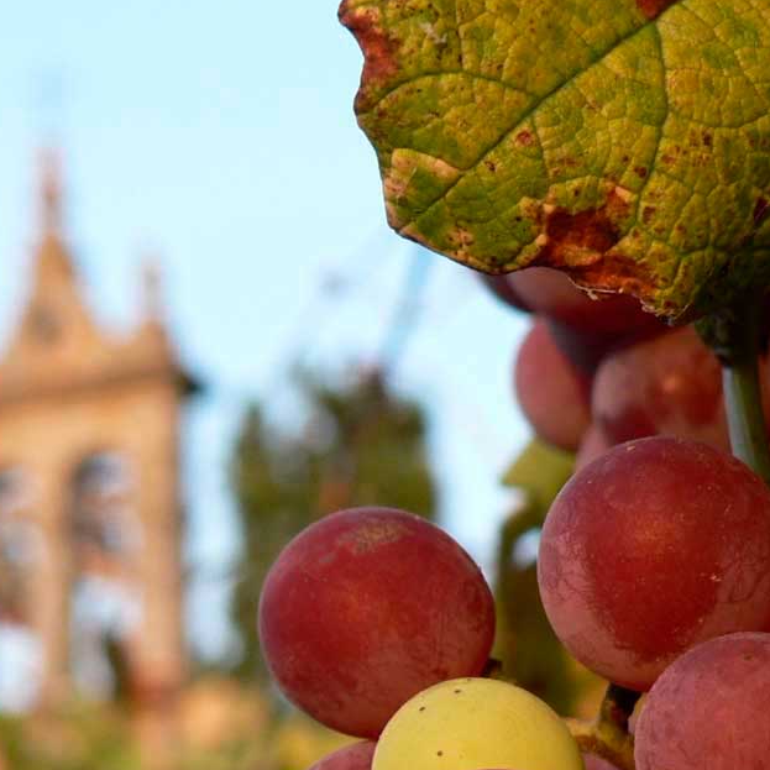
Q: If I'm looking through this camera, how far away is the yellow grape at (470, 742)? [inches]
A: 9.8in
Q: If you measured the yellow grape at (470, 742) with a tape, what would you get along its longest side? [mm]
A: 15mm
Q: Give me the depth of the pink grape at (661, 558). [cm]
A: 25.2cm
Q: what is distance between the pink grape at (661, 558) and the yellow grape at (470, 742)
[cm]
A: 2.1cm
